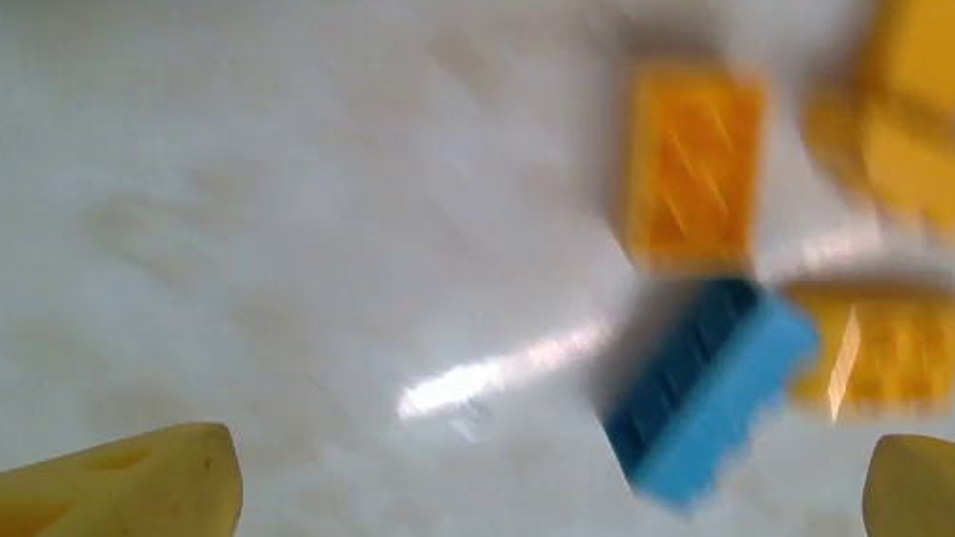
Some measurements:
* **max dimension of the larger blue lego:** 6 centimetres
